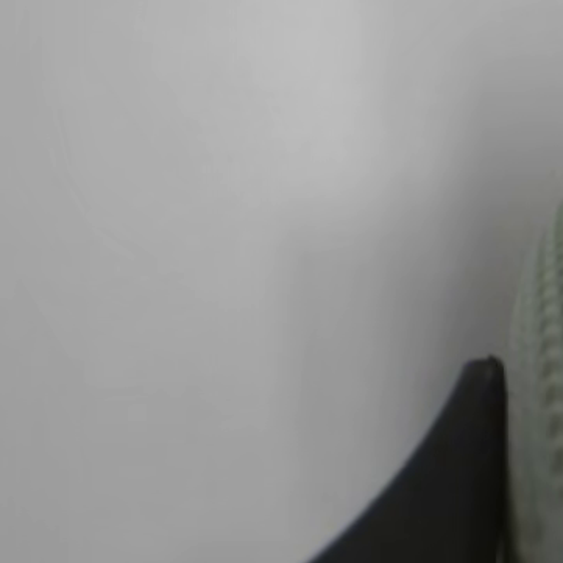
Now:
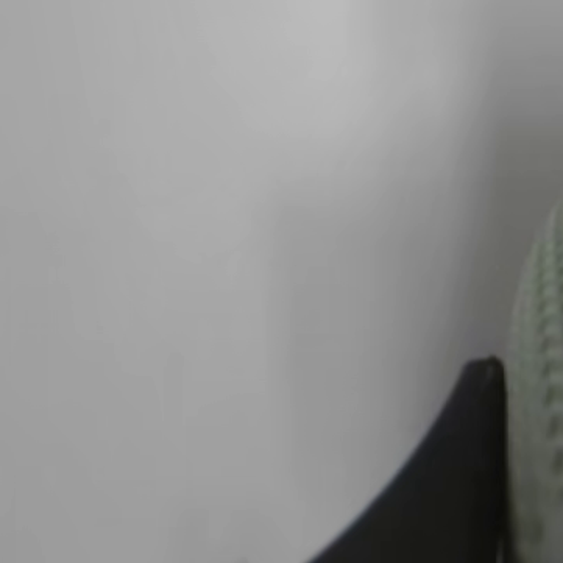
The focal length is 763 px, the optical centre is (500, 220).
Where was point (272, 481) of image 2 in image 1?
[282, 532]
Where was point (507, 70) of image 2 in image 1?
[492, 156]
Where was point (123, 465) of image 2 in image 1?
[145, 521]
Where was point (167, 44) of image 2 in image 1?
[204, 139]
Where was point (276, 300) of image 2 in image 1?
[291, 360]
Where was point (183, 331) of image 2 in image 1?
[206, 391]
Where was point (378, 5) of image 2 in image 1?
[383, 104]
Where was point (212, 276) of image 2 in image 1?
[234, 340]
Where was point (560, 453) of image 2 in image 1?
on the gripper
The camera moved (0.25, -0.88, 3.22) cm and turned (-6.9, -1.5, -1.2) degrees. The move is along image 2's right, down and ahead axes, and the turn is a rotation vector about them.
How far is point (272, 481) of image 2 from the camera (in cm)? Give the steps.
Match in image 1: (282, 532)
Lens distortion: small
Corrected for the turn = (282, 532) rotated by (6.9, 1.5, 1.2) degrees = (306, 423)
Parallax in y = 423 - 481 = -58 px
Pixels from centre = 423 - 220 = 203 px
Depth = (focal length * move down - pixels from centre * move ahead) / parallax = (763 * (-0.88) - 203 * 3.22) / (-58) = (-671.44 - 653.66) / (-58) = -1325.1 / (-58) = 22.8 cm
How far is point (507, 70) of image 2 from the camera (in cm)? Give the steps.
Match in image 1: (492, 156)
Lens distortion: small
Corrected for the turn = (492, 156) rotated by (6.9, 1.5, 1.2) degrees = (514, 62)
Parallax in y = 62 - 70 = -8 px, too small to triangulate
Depth ≈ 19.3 cm
